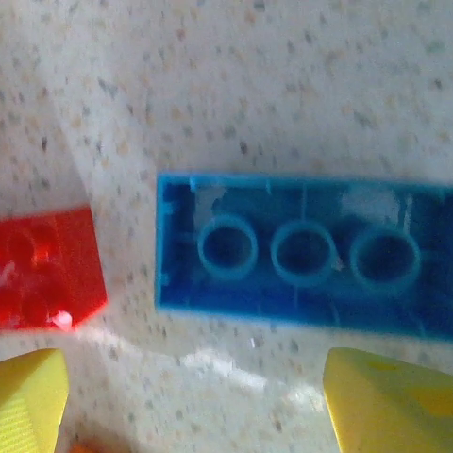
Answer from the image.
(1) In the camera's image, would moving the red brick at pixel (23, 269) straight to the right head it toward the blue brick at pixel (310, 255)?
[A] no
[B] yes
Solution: B
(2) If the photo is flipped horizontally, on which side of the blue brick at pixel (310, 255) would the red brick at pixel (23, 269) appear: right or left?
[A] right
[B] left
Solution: A
